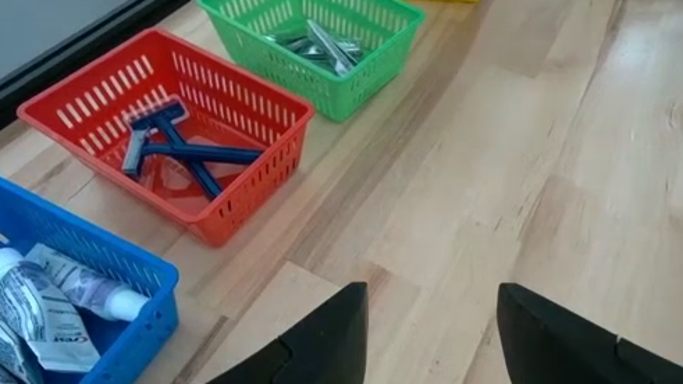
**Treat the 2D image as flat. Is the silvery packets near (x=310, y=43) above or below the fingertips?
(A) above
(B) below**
A

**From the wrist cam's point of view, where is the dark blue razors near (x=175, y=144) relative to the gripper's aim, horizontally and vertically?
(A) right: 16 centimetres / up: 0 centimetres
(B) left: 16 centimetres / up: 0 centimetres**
B

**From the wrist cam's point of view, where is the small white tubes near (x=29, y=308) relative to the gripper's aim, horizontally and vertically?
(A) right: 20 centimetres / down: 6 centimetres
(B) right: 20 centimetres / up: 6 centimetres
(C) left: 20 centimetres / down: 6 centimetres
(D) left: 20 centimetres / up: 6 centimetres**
C

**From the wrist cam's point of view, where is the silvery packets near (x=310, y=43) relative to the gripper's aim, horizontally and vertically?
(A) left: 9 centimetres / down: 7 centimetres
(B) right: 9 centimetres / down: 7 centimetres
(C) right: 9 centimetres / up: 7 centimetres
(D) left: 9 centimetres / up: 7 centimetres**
D

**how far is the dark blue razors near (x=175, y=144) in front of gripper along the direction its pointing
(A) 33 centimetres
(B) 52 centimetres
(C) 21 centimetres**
C

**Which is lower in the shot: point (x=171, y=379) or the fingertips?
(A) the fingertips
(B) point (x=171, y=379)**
B

